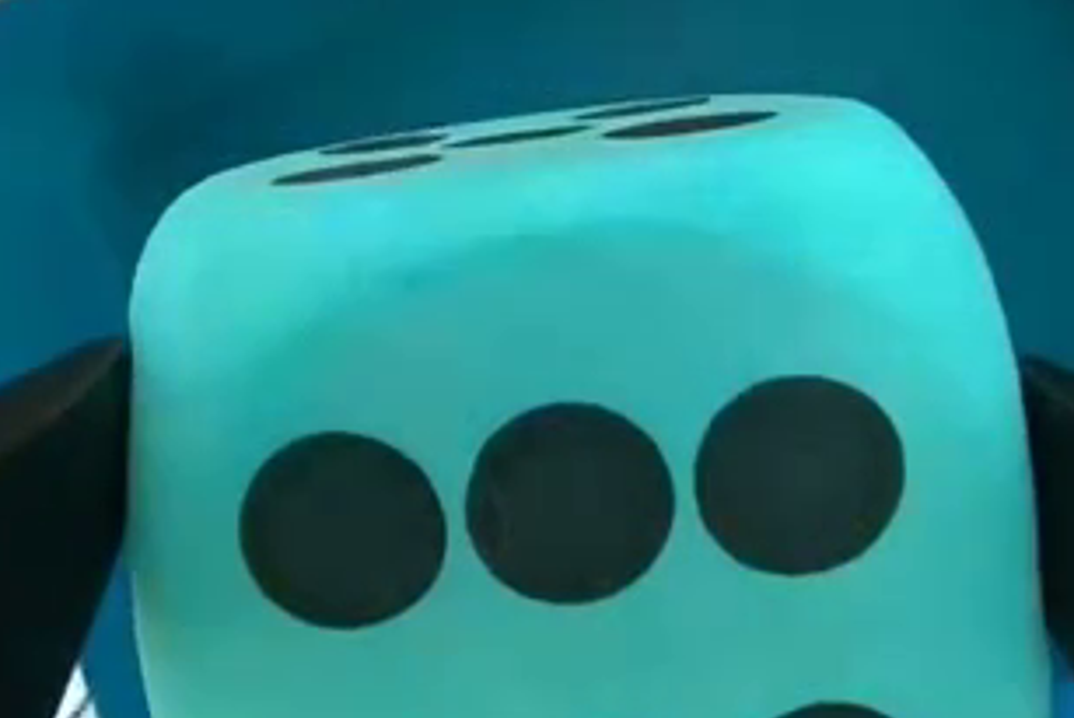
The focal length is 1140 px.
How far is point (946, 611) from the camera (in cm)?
8.9
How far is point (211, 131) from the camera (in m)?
0.269
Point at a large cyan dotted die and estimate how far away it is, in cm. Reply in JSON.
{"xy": [585, 485], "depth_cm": 8.9}
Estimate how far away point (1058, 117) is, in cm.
25.1
